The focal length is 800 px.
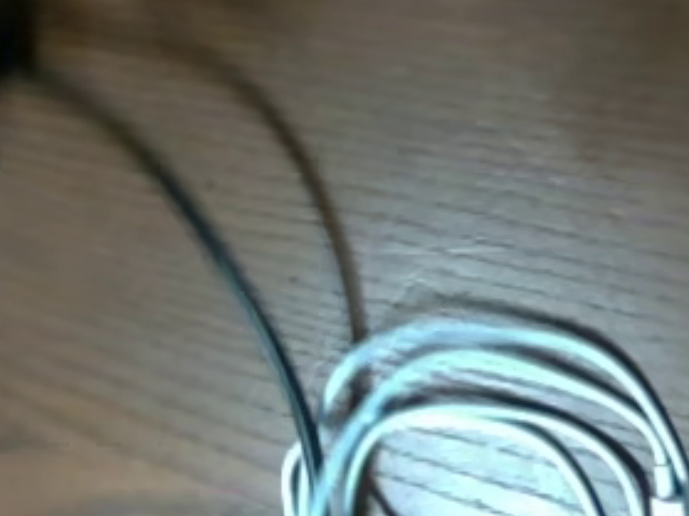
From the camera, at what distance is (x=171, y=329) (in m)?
0.232

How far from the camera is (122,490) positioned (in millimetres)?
253

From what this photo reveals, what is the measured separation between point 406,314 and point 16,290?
0.399 ft

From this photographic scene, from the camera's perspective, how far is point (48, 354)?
0.826 ft

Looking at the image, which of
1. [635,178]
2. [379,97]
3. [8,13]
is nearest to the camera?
[635,178]

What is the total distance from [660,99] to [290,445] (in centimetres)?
13.3

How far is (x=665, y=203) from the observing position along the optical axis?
0.554ft

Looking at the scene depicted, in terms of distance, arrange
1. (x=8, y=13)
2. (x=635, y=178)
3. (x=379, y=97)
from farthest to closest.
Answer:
1. (x=8, y=13)
2. (x=379, y=97)
3. (x=635, y=178)

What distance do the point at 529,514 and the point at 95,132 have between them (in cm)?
15.2

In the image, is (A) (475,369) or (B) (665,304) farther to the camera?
(A) (475,369)

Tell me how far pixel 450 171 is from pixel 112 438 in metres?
0.135

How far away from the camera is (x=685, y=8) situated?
6.26 inches

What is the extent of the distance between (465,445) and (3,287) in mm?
145

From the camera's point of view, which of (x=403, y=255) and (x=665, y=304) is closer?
(x=665, y=304)

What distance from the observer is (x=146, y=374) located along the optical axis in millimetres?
239

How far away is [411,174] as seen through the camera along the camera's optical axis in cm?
19.2

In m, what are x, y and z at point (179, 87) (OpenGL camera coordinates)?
(-0.040, 0.043, -0.213)

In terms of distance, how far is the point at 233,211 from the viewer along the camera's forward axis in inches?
8.44

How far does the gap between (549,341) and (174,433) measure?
115 mm

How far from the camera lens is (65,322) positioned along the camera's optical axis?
0.808 ft

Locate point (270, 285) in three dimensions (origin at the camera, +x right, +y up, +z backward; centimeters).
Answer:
(-1.8, -0.7, -21.5)

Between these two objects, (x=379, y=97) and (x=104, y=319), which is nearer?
(x=379, y=97)

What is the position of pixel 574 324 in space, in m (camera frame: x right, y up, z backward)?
(0.054, -0.016, -0.183)
